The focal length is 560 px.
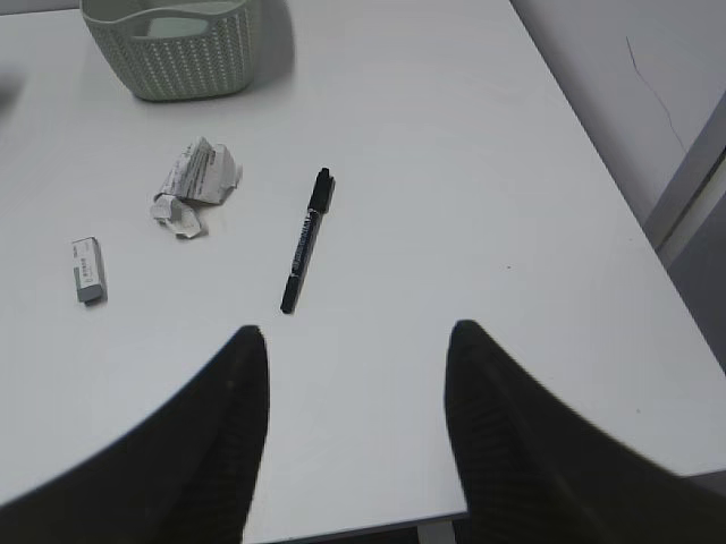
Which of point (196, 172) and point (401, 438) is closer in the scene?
point (401, 438)

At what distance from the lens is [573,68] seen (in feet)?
1.821

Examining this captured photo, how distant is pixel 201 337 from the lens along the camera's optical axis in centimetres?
37.2

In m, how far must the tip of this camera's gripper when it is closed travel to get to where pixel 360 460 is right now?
0.222

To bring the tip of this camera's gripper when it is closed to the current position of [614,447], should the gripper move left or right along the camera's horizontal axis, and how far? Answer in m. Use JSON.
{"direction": "right", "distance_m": 0.035}

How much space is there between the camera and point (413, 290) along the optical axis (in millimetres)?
391

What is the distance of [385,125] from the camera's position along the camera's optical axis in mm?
501

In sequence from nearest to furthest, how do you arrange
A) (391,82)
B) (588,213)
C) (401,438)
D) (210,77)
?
(401,438) < (588,213) < (210,77) < (391,82)

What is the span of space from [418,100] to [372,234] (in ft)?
0.550

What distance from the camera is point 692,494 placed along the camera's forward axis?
0.208 ft

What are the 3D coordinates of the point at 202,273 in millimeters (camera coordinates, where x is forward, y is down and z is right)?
(404, 17, -118)

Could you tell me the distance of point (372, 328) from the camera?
374 mm

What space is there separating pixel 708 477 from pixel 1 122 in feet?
2.005

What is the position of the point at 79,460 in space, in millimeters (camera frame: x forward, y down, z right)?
(324, 121, -165)

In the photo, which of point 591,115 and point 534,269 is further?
point 591,115

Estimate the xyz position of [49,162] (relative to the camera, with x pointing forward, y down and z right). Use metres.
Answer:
(0.476, -0.075, -0.268)

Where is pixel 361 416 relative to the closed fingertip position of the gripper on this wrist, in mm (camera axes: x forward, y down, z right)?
(216, 75, -1)

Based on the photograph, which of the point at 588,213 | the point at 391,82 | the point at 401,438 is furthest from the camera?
the point at 391,82

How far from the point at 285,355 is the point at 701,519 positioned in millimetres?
320

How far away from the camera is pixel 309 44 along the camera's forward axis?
57.8 cm

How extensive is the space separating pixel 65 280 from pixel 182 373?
0.402 feet

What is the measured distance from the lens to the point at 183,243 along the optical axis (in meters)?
0.421

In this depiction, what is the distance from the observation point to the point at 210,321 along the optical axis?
14.93 inches

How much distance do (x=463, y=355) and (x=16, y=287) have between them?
0.396 meters

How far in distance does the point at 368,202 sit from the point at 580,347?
18.9 centimetres

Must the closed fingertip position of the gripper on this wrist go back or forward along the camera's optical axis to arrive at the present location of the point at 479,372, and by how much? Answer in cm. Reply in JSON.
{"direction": "back", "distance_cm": 2.5}

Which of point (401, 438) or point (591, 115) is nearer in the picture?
point (401, 438)
